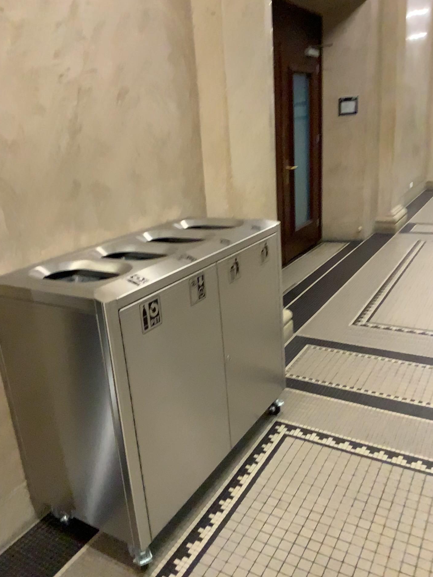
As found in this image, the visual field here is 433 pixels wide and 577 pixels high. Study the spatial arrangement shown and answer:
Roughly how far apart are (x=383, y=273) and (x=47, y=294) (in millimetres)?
3812

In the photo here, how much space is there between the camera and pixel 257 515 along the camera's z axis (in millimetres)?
1882

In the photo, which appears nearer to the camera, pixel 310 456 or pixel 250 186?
pixel 310 456

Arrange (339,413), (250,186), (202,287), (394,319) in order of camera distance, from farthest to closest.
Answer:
(394,319), (250,186), (339,413), (202,287)

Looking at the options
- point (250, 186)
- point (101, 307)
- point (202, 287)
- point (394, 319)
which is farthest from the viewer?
point (394, 319)

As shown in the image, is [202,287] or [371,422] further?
[371,422]

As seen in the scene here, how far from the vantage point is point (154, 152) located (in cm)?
237

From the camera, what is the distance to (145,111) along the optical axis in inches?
89.9

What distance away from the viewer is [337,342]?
3.28m

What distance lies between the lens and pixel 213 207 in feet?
8.89

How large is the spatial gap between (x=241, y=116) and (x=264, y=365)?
1.41 m

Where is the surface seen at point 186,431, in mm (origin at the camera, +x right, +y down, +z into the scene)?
(-110, 526, 1789)

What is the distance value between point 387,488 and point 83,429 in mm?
1237

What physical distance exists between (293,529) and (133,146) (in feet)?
5.73

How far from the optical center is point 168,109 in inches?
95.6

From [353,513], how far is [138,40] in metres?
2.19

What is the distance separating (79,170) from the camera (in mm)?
1970

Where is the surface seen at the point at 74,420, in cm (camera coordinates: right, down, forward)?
(-46, 43, 159)

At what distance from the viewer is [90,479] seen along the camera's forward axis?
5.40ft

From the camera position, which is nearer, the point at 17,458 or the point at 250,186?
the point at 17,458

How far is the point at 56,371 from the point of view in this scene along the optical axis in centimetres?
156

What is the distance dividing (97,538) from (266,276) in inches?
50.0

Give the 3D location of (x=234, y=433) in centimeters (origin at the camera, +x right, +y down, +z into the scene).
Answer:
(8, 64, 215)
